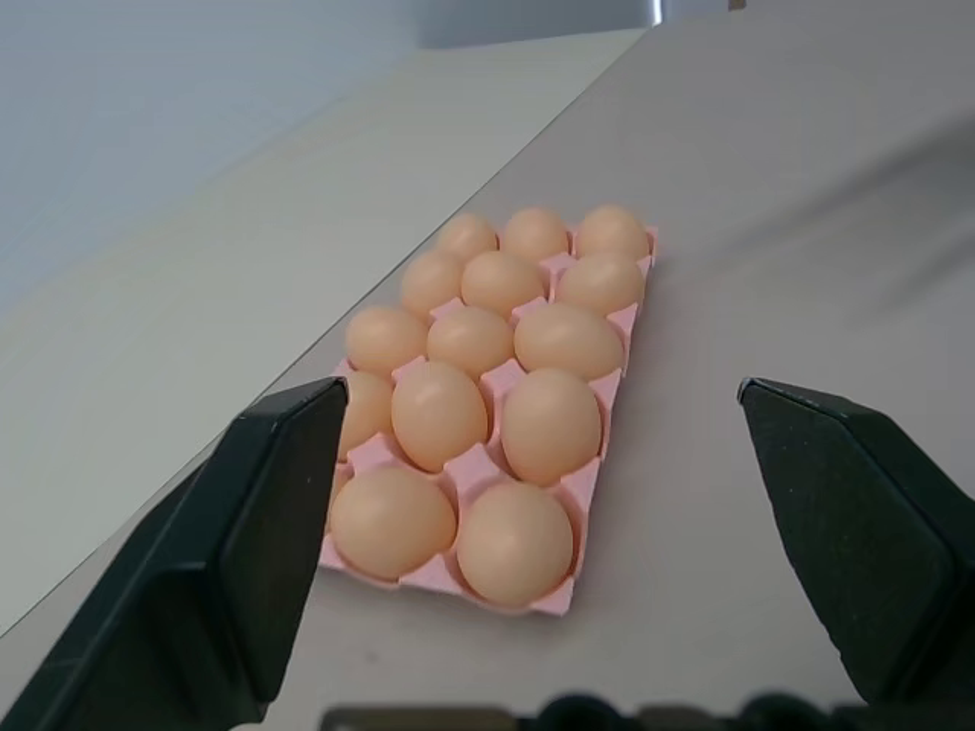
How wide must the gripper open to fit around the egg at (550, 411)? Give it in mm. 35 mm.
